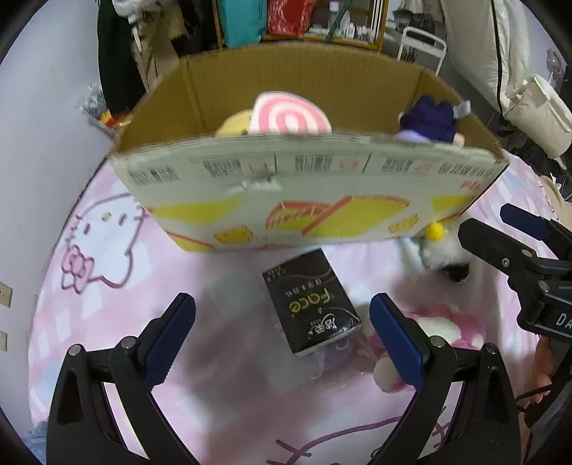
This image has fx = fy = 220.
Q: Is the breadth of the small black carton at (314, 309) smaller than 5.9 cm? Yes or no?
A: Yes.
